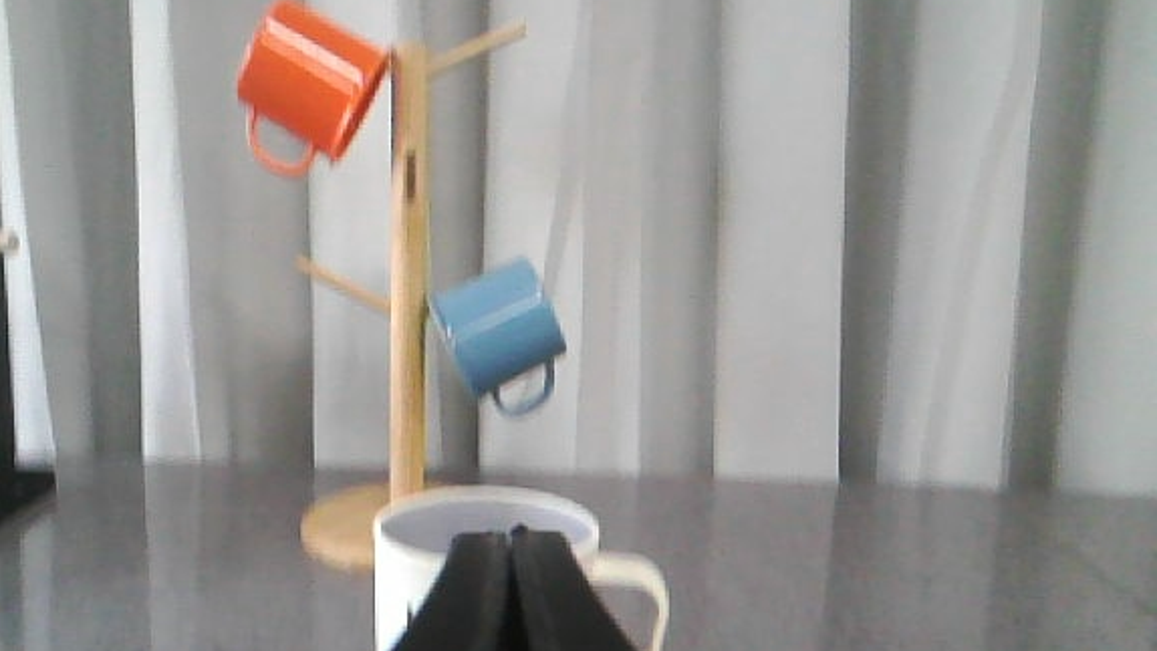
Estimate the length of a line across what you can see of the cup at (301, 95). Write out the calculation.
Real span ≈ 7.2 cm
Opposite edges: (242, 62), (357, 126)
Span in pixels = √((357 - 242)² + (126 - 62)²) = 132 px
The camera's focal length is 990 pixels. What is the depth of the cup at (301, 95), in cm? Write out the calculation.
Depth = focal length · real span / span in pixels = 990 · 7.2 / 132 = 54.0 cm
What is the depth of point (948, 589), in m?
0.56
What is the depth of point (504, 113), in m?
0.74
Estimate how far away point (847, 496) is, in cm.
73.0
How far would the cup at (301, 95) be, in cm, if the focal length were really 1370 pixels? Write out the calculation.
Depth = focal length · real span / span in pixels = 1370 · 7.2 / 132 = 74.7 cm
